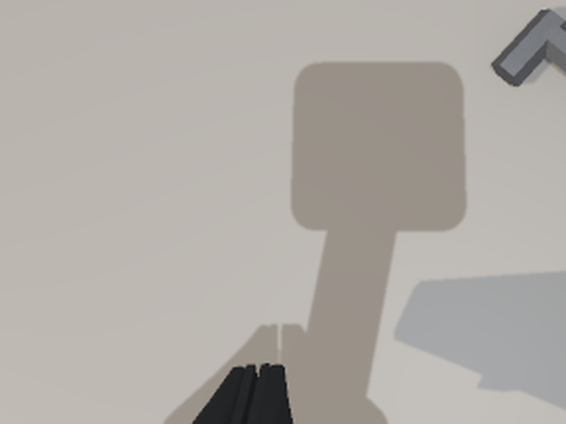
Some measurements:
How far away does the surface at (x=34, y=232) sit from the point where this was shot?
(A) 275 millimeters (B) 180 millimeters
B
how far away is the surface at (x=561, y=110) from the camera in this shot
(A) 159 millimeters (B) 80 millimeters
A
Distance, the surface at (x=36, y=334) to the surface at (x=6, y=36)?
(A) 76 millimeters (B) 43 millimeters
A
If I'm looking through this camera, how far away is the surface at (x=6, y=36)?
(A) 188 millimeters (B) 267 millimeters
A
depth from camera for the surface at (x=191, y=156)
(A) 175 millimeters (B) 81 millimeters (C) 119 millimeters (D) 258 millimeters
A
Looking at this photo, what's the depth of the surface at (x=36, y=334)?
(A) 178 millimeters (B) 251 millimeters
A
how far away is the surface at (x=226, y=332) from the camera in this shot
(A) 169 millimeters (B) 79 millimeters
A
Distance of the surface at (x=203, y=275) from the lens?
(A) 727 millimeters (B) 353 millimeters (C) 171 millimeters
C
